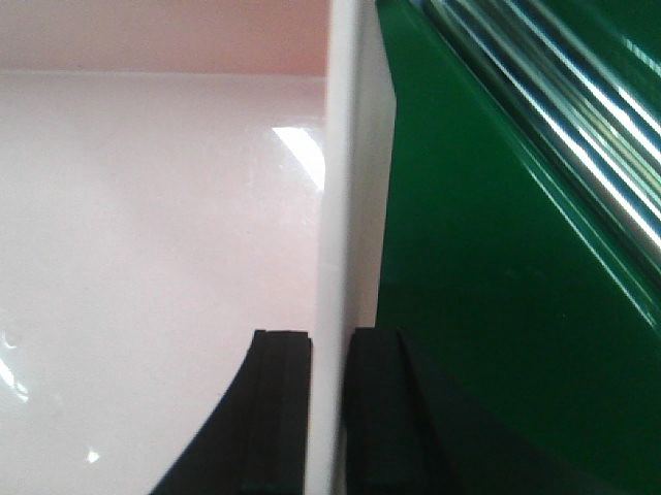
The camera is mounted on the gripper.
Out of point (326, 409) and point (234, 475), closest to the camera is point (234, 475).
Out of point (254, 39) and point (318, 355), closest to the camera is point (318, 355).
Out of point (608, 410) and point (151, 354), closest to the camera is point (151, 354).
A string stretched from point (318, 355) to point (555, 269) would measure thirty centimetres.
The distance between the lens and point (555, 269) is thirty-five centimetres.
From point (608, 410) to point (254, 39) it is thirty centimetres.
